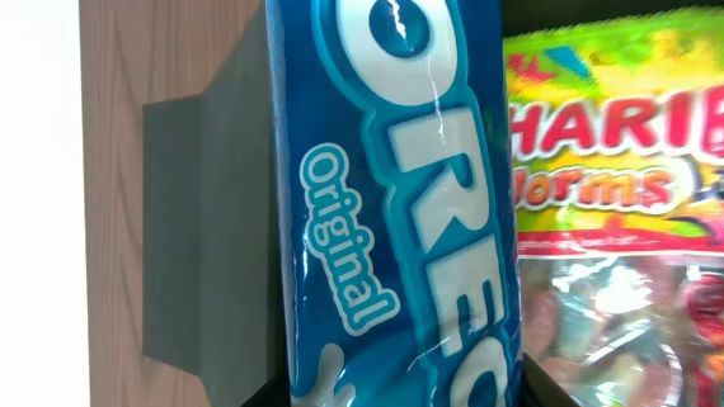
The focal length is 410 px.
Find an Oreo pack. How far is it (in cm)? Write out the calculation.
Position in the image: (390, 113)
Edges: (281, 233), (513, 220)
Size in pixels = sqrt((513 - 281)^2 + (233 - 220)^2) = 232 px
True size ≈ 4.1 cm
Distance from the camera = focal length * true size / size in pixels = 410 * 4.1 / 232 = 7.2 cm
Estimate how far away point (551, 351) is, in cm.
14.6
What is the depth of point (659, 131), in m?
0.133
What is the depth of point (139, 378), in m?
0.346
